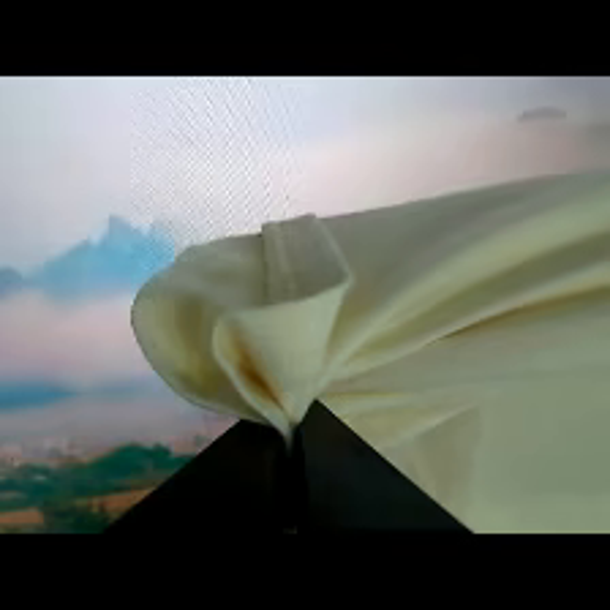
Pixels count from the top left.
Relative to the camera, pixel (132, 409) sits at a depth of 12 inches.
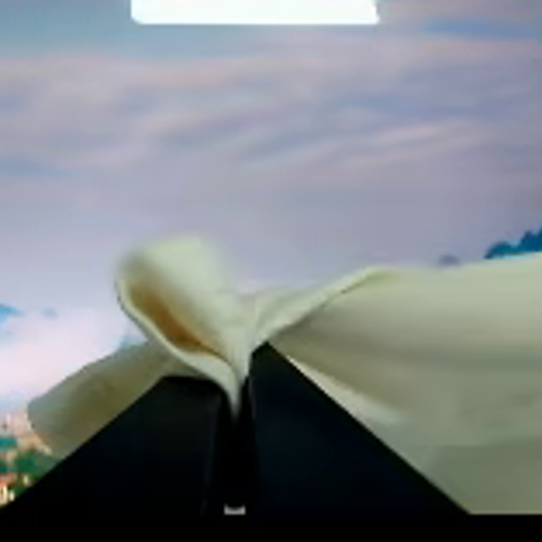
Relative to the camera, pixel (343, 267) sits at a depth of 32 inches.
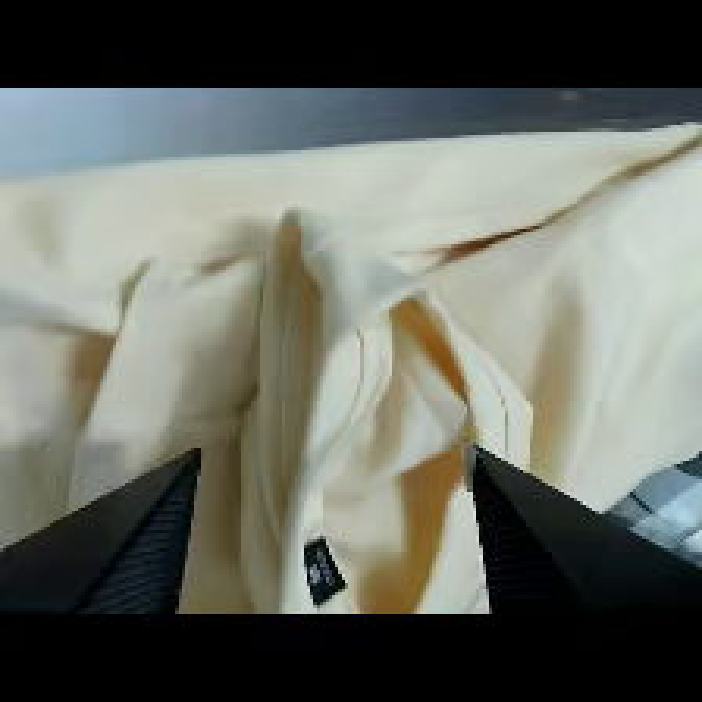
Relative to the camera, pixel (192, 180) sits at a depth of 8 inches.
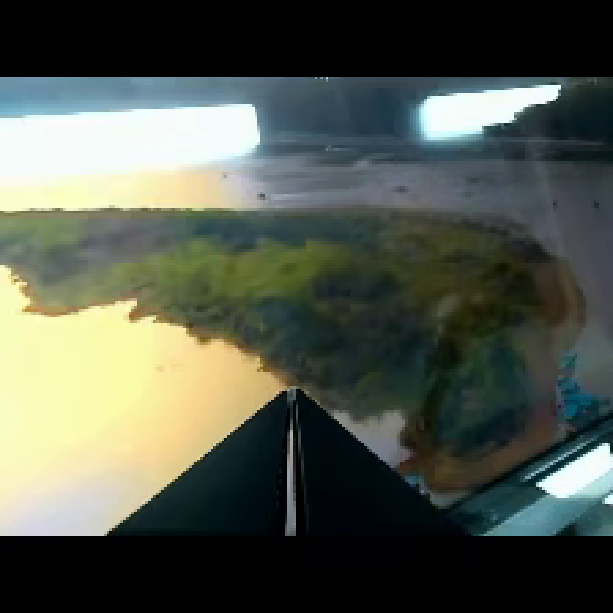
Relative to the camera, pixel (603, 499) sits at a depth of 24 inches.
